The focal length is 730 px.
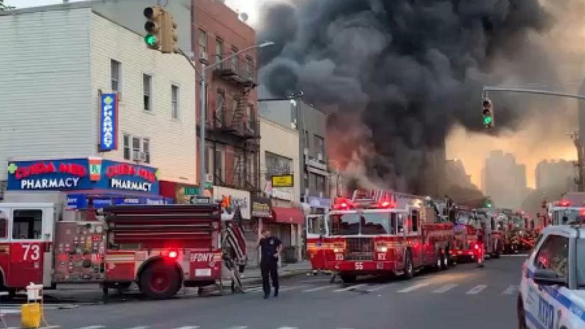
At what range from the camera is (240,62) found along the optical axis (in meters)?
35.6

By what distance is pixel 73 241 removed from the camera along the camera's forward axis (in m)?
17.6

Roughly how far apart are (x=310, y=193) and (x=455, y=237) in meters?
15.3

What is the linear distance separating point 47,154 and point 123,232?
8.86m

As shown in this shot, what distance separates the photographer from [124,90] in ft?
87.7

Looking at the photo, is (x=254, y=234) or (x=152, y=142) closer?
(x=152, y=142)

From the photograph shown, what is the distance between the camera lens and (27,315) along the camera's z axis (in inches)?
468

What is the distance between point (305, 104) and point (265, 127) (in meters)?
6.39

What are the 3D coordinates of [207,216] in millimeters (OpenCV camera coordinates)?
(-2051, 1247, 17720)

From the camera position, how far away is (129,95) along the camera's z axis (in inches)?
1062

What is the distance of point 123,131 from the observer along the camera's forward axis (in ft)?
86.2

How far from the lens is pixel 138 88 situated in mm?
27548

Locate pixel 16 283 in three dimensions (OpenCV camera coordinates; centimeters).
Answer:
(-634, 273, 1710)

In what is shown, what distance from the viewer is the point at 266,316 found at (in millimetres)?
12905

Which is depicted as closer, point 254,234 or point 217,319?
point 217,319

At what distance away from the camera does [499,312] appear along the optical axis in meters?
13.1

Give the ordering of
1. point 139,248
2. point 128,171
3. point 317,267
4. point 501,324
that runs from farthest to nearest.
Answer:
point 128,171, point 317,267, point 139,248, point 501,324

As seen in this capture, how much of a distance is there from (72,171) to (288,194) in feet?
58.3

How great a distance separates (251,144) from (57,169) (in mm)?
12933

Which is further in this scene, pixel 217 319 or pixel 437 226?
pixel 437 226

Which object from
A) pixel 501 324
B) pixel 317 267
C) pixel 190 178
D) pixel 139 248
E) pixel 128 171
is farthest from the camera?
pixel 190 178

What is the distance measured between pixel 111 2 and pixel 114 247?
60.9 feet

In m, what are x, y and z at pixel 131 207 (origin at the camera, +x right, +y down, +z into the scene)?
(-3.81, 1.03, 17.57)
